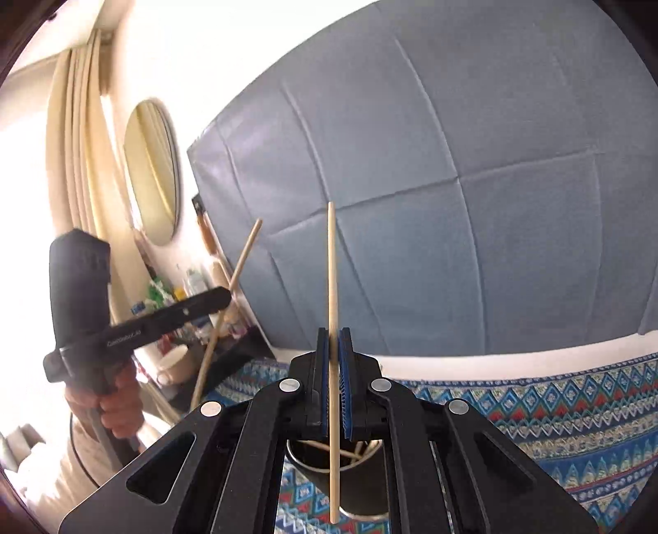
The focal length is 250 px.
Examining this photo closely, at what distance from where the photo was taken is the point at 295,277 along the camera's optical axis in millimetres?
529

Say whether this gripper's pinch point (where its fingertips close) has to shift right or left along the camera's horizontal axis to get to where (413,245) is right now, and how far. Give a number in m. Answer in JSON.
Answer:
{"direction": "right", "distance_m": 0.125}

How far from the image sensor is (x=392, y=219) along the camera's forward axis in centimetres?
36.1

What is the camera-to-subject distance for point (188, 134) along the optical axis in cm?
52.4

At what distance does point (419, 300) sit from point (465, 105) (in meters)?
0.306

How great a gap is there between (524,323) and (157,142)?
1.034m

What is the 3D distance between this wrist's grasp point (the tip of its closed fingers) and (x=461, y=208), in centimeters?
27.5

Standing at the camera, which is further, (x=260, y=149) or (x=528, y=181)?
(x=260, y=149)

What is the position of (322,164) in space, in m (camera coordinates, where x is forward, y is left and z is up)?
(0.383, 0.010, 0.175)

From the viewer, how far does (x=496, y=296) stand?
0.319 m

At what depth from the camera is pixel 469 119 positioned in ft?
0.786

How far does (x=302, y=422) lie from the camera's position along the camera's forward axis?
67mm

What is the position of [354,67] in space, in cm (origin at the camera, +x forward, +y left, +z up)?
(27.7, -3.8, 30.0)

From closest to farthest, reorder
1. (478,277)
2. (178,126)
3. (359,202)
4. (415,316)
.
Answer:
(478,277)
(359,202)
(415,316)
(178,126)

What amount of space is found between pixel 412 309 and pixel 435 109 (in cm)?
31.2

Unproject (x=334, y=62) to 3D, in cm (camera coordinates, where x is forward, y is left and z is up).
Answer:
(28.6, -0.8, 32.2)

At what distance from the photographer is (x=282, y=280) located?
22.02 inches

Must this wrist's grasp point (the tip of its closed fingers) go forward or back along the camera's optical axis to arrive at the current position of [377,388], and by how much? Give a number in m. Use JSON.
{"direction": "back", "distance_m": 0.053}

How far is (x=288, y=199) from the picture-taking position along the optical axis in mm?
448

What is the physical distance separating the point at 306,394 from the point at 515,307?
0.370m

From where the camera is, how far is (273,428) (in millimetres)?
59

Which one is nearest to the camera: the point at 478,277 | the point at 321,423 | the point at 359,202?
the point at 321,423

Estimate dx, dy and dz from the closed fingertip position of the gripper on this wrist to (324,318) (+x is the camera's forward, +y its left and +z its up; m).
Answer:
(0.411, 0.011, -0.061)

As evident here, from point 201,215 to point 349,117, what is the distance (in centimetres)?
49.1

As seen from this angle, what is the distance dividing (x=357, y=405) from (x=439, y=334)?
0.384 m

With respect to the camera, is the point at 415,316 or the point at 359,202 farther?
the point at 415,316

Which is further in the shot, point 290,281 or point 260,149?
point 290,281
